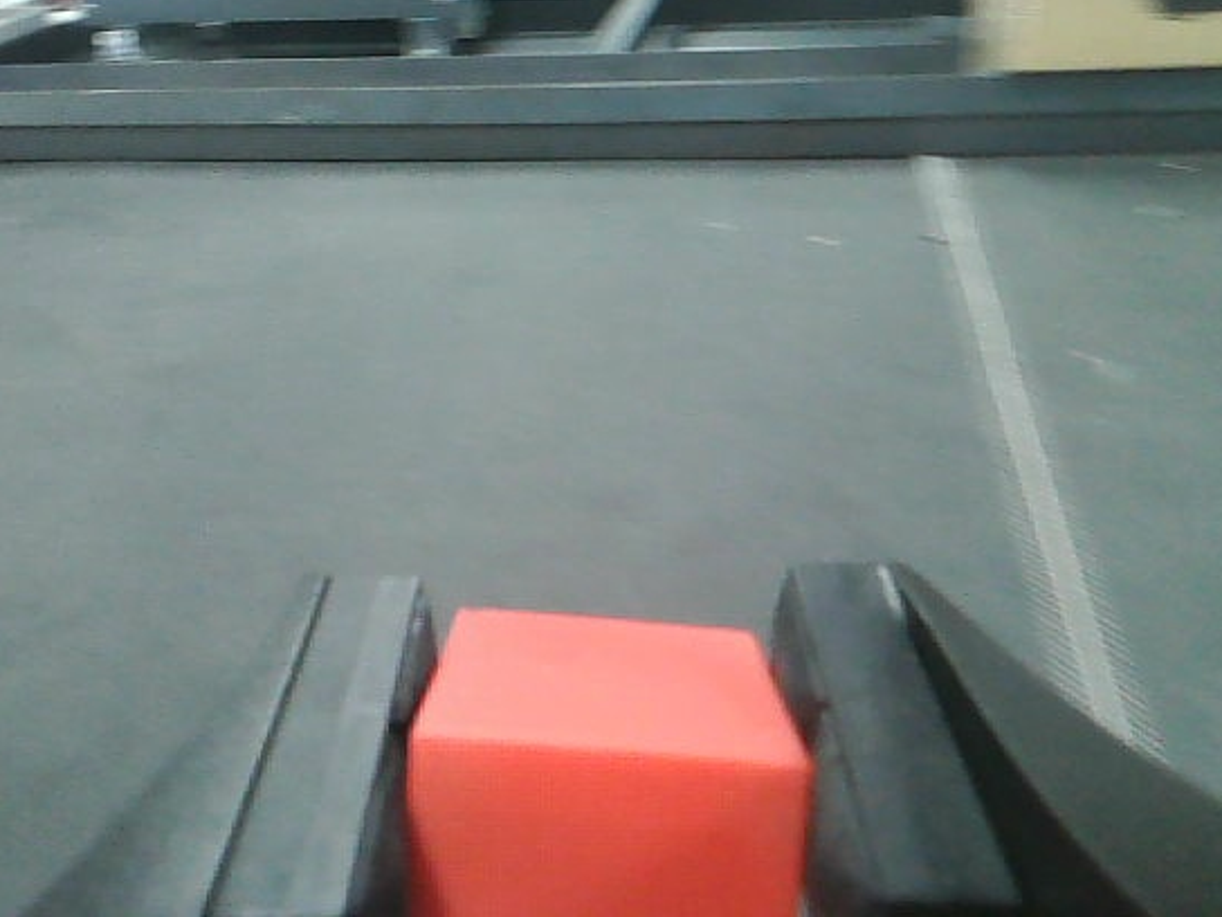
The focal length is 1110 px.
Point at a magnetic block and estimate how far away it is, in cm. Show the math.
Location: (607, 760)
Edges: (407, 763), (812, 763)
Size in the image = 812 − 407 = 405 px
True size ≈ 3.3 cm
Depth = focal length × true size / size in the image = 1110 × 3.3 / 405 = 9.0 cm
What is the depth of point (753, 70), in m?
1.25
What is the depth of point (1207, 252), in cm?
82.7
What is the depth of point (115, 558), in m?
0.60
